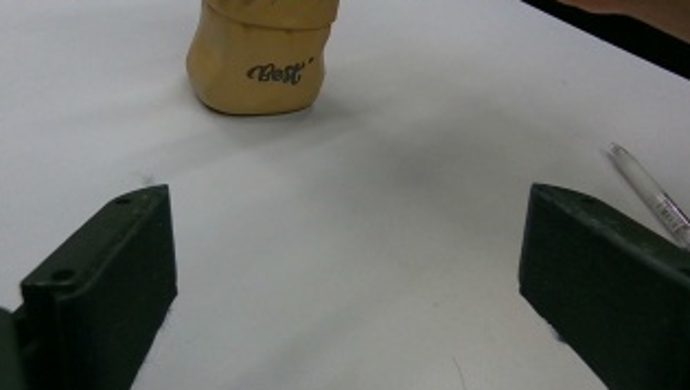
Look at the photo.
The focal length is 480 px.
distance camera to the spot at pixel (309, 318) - 19.0 cm
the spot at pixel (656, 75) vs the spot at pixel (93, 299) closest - The spot at pixel (93, 299)
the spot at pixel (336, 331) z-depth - 18.9 cm
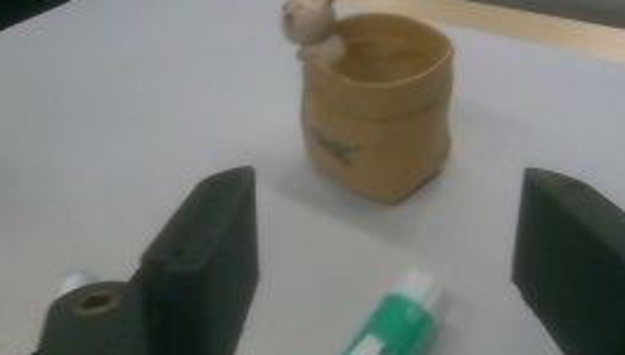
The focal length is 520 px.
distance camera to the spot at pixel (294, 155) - 32.2 cm
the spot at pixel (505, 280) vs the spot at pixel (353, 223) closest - The spot at pixel (505, 280)
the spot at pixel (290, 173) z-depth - 30.8 cm
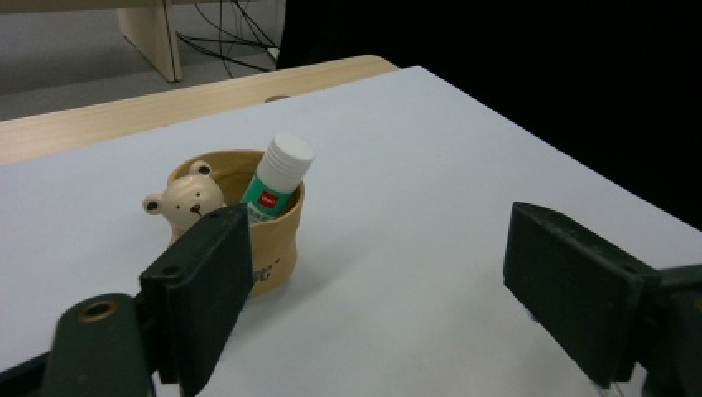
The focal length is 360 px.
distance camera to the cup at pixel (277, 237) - 20.3 cm
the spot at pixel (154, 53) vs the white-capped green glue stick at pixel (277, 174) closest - The white-capped green glue stick at pixel (277, 174)
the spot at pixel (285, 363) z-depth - 21.5 cm
